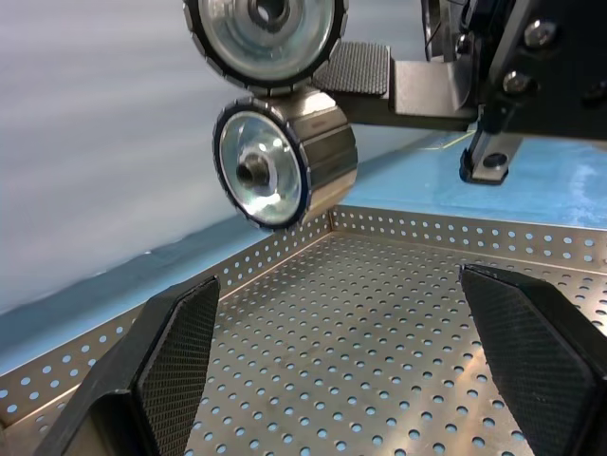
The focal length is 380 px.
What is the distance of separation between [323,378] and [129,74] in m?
0.460

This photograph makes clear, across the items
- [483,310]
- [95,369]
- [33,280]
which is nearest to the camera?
[95,369]

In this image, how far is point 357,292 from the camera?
373 millimetres

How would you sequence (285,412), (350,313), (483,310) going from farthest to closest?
(350,313)
(285,412)
(483,310)

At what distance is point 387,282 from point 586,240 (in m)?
0.185

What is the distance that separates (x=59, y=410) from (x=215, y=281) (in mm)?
300

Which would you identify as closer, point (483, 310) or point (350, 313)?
point (483, 310)

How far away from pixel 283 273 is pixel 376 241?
12.3 cm

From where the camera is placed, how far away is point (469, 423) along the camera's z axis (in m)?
0.221

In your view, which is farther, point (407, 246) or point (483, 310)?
point (407, 246)

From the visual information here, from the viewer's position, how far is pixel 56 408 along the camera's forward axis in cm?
30.8

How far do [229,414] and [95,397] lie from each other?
225mm

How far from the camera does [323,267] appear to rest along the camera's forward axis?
1.413 ft

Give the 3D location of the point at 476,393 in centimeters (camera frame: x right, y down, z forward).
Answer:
(11.3, 10.5, 24.1)

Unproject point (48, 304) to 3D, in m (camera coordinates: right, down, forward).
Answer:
(-0.322, 0.091, 0.469)

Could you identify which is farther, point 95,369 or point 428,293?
point 428,293

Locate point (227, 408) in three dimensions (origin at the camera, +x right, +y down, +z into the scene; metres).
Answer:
(-0.054, 0.125, 0.264)

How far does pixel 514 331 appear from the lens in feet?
0.260

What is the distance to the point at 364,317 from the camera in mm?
332

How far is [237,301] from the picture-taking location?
0.396 metres

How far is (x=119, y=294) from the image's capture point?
0.481 m

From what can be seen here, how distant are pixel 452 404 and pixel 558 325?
197 mm

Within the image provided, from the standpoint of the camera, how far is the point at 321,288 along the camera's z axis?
0.391 metres
